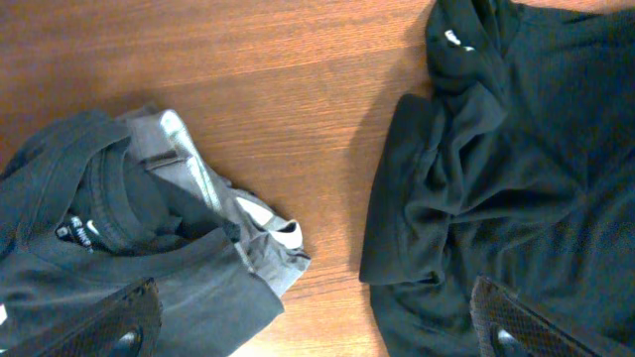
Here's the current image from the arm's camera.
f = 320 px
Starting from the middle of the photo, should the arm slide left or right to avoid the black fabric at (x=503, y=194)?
left
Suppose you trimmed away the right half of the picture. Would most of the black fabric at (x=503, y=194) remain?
no
